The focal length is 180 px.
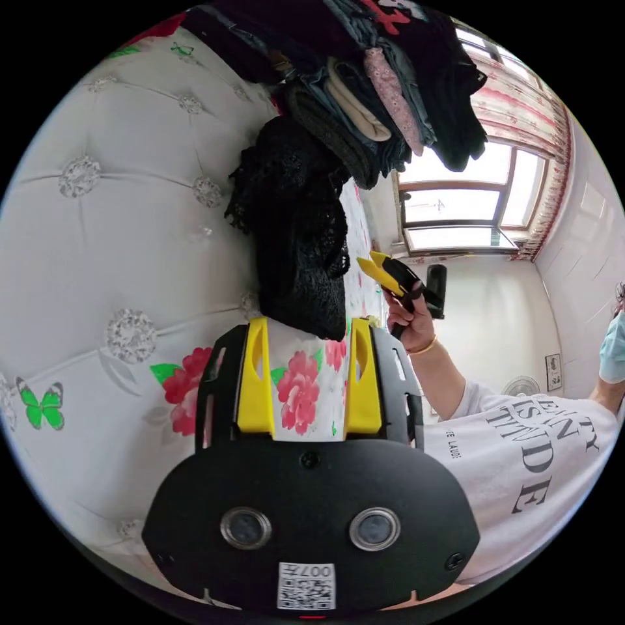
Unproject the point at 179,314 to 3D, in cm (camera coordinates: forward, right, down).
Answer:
(11.2, -10.2, -0.3)

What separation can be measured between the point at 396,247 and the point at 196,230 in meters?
2.520

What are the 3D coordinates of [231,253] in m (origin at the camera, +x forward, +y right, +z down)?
(0.161, -0.084, -0.063)

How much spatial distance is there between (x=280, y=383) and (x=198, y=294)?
0.489ft

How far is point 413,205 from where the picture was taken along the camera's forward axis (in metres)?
1.979

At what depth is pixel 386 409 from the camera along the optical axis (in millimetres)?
67

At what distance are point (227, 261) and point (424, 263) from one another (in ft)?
8.488

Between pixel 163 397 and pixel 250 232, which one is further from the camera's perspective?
pixel 250 232

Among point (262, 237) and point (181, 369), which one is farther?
point (262, 237)

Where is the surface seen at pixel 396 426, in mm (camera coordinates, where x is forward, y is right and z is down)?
(60, 31, 43)

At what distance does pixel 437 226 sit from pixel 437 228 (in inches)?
1.96

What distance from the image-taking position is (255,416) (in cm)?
6.3

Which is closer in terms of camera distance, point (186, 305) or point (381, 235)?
point (186, 305)

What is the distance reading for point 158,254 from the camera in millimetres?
95

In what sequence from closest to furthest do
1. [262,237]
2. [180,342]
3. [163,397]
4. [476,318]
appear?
[163,397], [180,342], [262,237], [476,318]

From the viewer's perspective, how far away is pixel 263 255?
0.184 m

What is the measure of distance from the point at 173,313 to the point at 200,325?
2.5 centimetres

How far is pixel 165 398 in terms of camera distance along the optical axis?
0.093 metres

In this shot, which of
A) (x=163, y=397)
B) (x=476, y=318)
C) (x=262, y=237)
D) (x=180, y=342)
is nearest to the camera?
(x=163, y=397)

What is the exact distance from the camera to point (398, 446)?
4.9 centimetres

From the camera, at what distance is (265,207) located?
16.7cm

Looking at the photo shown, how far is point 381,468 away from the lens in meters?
0.043

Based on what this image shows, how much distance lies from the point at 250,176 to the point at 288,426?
0.984 feet
